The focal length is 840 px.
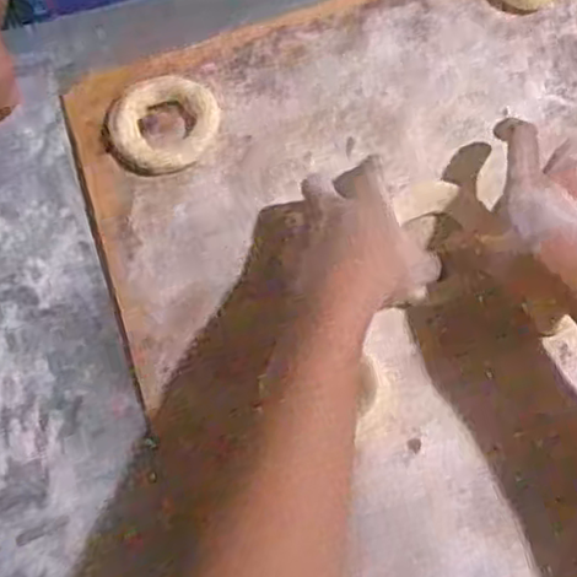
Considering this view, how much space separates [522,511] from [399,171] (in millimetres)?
255

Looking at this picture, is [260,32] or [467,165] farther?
[260,32]

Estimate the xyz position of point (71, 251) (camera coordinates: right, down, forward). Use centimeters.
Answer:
(-15.2, -2.9, 64.3)

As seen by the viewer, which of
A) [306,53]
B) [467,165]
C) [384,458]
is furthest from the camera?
[306,53]

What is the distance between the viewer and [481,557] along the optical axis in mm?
514

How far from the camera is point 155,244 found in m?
0.63

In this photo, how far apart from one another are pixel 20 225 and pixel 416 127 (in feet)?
0.99

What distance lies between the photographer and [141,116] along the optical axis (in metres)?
0.65

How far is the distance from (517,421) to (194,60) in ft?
1.21

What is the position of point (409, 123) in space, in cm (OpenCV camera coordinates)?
(9.3, -12.7, 63.0)

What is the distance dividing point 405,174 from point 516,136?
0.10 metres

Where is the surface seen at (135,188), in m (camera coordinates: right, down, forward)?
(-0.110, -0.075, 0.645)

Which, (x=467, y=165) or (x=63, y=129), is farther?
(x=63, y=129)

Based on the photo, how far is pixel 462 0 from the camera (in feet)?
2.15

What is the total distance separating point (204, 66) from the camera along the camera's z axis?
66.6 cm

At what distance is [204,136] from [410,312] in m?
0.21

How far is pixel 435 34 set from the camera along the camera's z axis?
2.132 ft

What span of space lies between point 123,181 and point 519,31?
328mm

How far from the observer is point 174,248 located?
2.045 feet

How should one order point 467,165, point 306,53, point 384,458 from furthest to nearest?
point 306,53 → point 467,165 → point 384,458

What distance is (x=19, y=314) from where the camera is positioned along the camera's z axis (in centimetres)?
63.0

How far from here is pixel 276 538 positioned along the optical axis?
0.40 m
